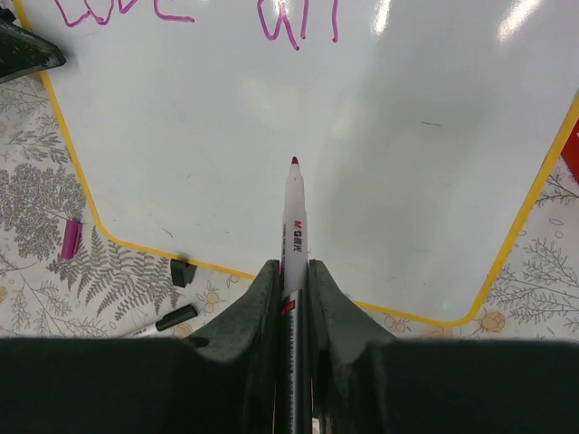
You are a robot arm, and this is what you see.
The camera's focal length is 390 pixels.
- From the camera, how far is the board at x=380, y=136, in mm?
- 239 millimeters
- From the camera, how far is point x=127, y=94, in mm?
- 278 millimeters
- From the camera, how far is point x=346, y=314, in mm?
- 92 millimeters
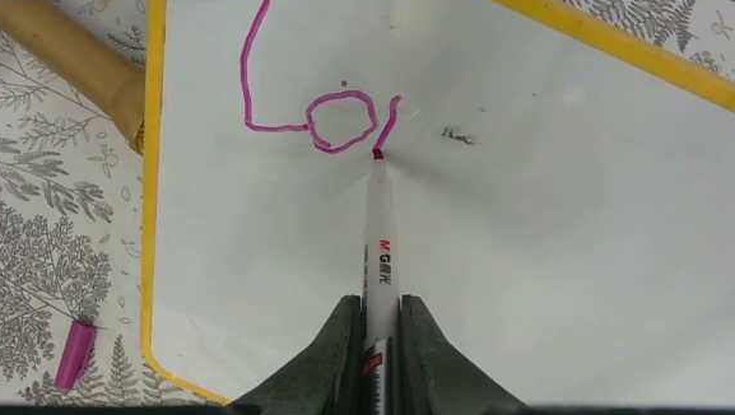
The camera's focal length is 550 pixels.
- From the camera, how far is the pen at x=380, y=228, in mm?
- 158 millimeters
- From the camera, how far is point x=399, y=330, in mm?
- 123 millimeters
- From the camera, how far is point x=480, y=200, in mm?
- 190 millimeters
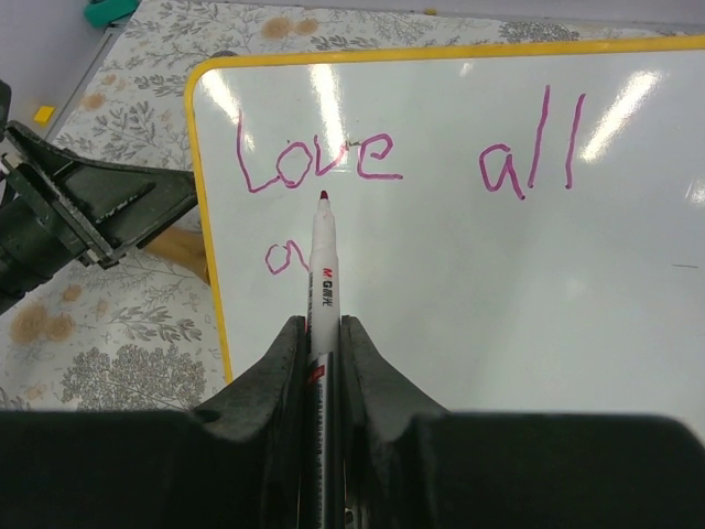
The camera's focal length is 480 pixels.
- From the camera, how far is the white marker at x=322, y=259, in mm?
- 154 millimeters
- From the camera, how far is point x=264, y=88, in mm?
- 267 millimeters
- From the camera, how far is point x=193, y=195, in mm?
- 319 millimeters
